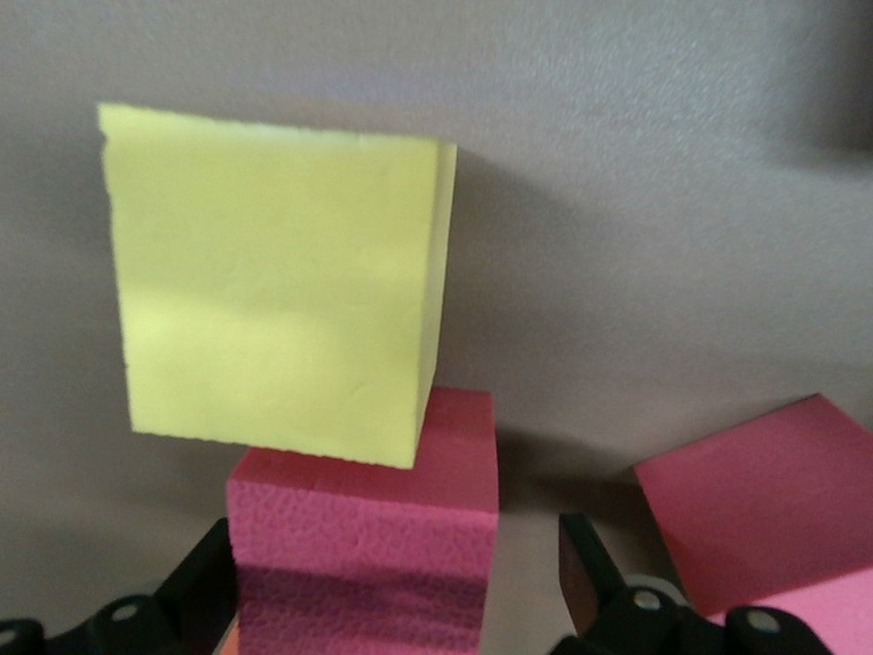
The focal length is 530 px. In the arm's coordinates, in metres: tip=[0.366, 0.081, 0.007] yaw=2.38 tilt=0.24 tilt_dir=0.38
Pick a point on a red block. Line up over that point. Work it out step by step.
Red block: at (362, 546)
Where the gripper would land: (404, 521)
Error right in the picture: about -0.001 m
Error up in the picture: about 0.030 m (measured parallel to the ground, though from here the point appears below the landing spot)
Picture right, in the arm's axes = (cos(yaw), sin(yaw)) = (cos(2.38), sin(2.38)) = (-0.724, 0.690)
Picture up, in the arm's axes = (-sin(yaw), cos(yaw)) = (-0.690, -0.724)
Move = error right * picture right + error up * picture up = -0.001 * (-0.724, 0.690) + 0.030 * (-0.690, -0.724) = (-0.020, -0.022) m
New position = tip + move = (0.366, 0.081) + (-0.020, -0.022) = (0.346, 0.059) m
Length of the move = sqrt((-0.020)^2 + (-0.022)^2) = 0.030 m
Lined up before the move (within 0.02 m)? 0.030 >= 0.02, so no
